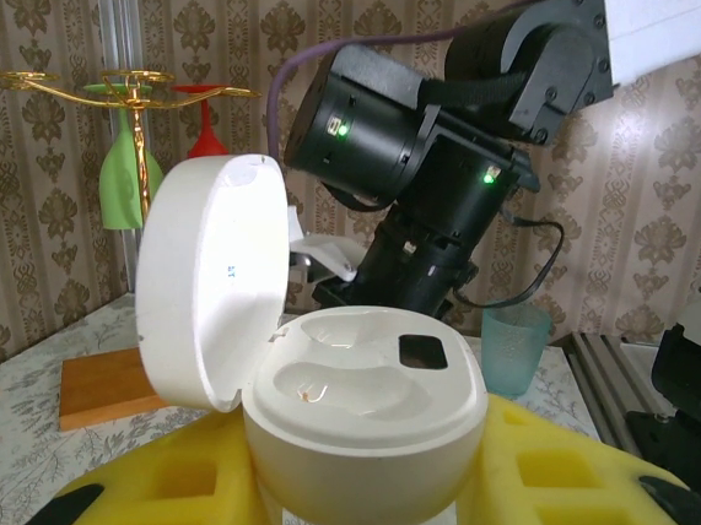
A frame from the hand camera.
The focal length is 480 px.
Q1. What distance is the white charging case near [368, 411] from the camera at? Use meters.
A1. 0.067 m.

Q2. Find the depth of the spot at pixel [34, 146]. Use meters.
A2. 0.629 m.

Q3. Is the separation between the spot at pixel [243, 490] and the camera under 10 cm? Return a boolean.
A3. True

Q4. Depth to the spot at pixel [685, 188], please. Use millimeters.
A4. 641 mm.

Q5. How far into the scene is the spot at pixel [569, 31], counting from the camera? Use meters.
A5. 0.220 m.

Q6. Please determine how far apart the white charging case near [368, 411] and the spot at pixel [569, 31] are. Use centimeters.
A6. 22.4 cm.

